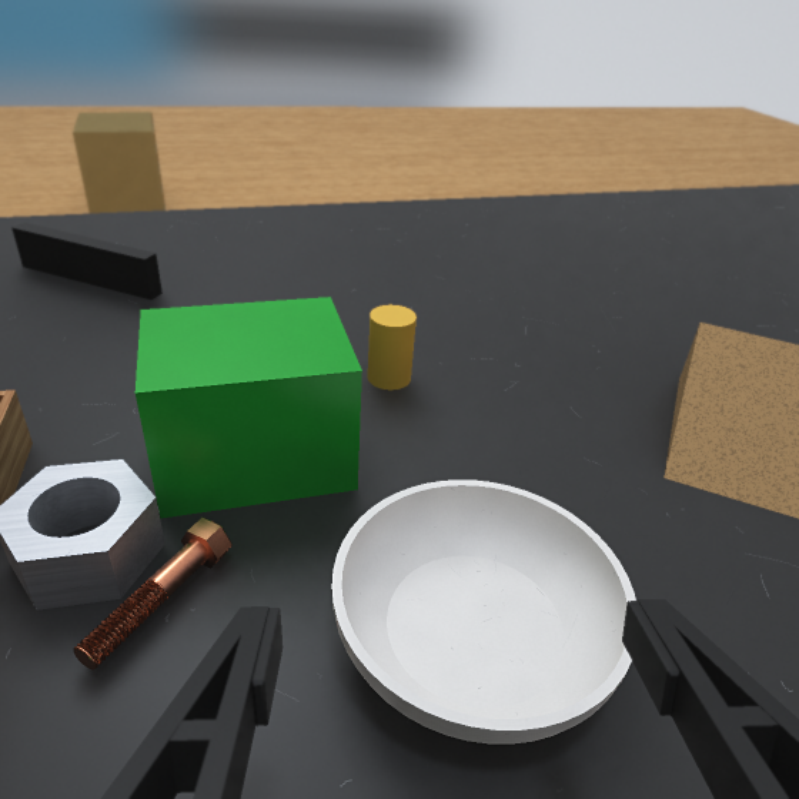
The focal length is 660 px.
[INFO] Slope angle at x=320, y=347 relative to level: 0°
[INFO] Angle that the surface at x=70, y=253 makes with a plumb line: 0°
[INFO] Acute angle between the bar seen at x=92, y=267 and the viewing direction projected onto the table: 72°
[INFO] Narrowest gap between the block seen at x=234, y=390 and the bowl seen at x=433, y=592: 3 cm
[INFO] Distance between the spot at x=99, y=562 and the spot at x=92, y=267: 21 cm
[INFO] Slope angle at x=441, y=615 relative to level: 0°
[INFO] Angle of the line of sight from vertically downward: 55°
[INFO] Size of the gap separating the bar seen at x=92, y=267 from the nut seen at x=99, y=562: 15 cm
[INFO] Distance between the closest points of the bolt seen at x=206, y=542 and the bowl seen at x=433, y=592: 4 cm
